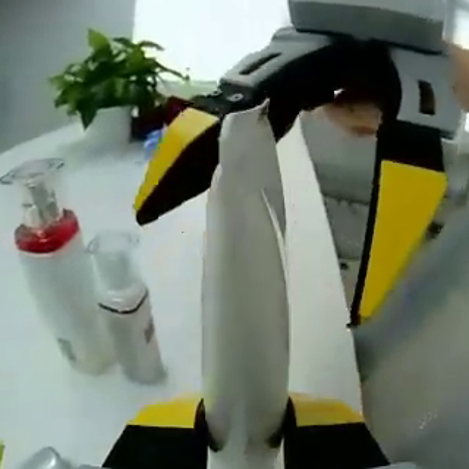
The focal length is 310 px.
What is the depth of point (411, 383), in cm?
20.7
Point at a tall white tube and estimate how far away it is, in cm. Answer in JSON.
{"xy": [245, 312], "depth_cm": 7.5}
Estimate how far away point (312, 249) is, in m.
0.41
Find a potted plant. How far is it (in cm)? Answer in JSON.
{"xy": [109, 90], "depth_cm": 66.0}
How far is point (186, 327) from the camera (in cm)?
28.2
